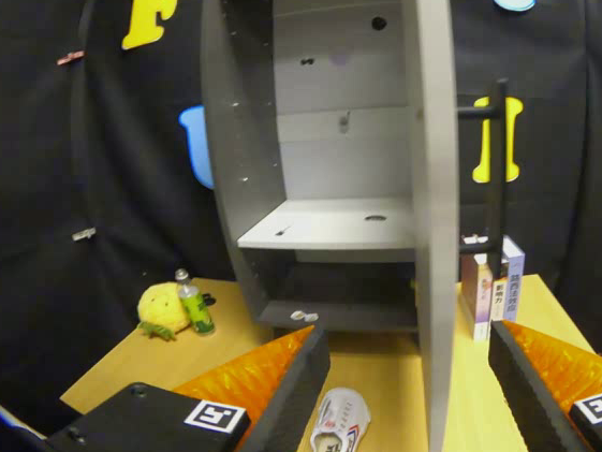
Operator: Is the surface at (x=267, y=205) nearer to the point the photo was taken from than the surface at (x=410, y=221)? (Y/N)
Robot: N
Operator: What is the depth value of the cabinet at (x=247, y=134)?
Robot: ~0.705 m
Operator: Find the distance between the surface at (x=302, y=281) and the camera.
Robot: ~0.862 m
Operator: Estimate how far from the lens the surface at (x=133, y=236) is.
Robot: ~1.090 m
